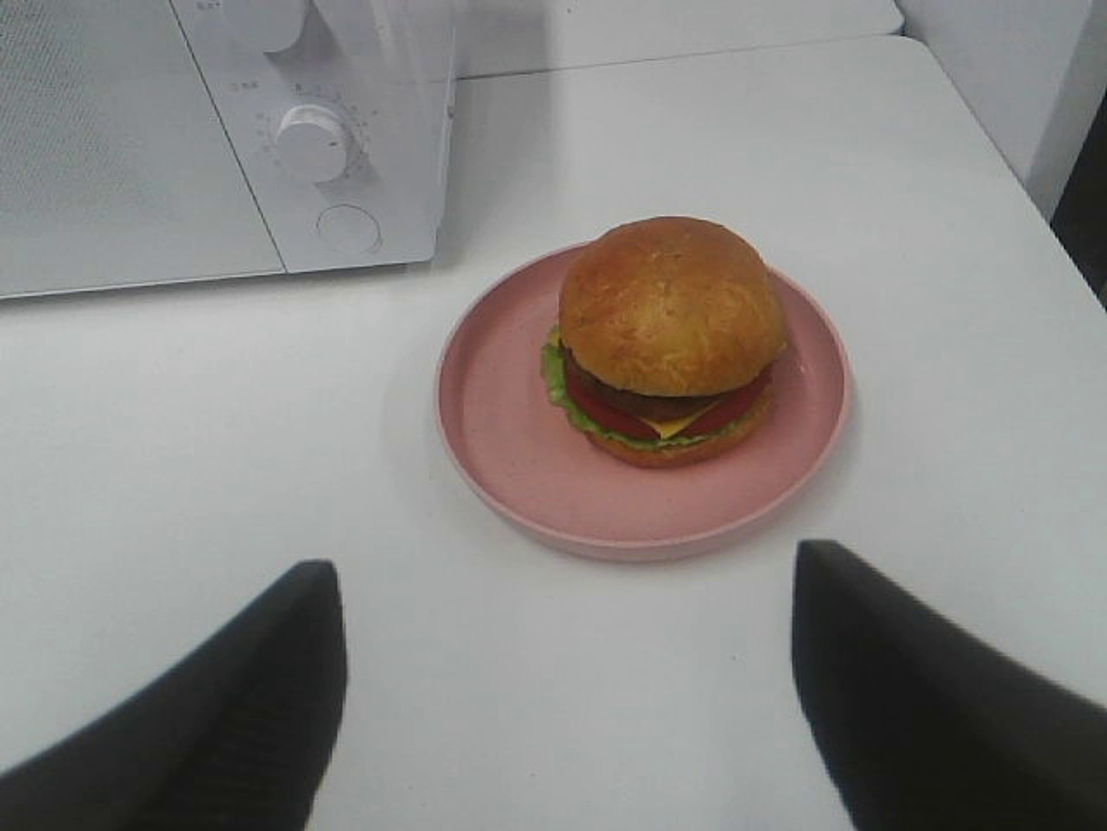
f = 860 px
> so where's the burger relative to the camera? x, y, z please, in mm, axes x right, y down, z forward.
47, -16, 369
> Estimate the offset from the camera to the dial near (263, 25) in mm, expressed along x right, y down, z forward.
-134, -166, 401
